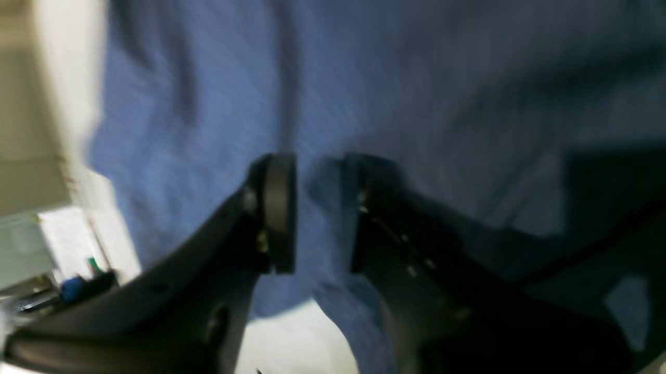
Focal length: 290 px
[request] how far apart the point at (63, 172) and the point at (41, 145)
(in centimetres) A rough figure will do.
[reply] 5
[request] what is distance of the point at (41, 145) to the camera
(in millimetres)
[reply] 470
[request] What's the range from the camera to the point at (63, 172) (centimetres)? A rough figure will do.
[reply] 49
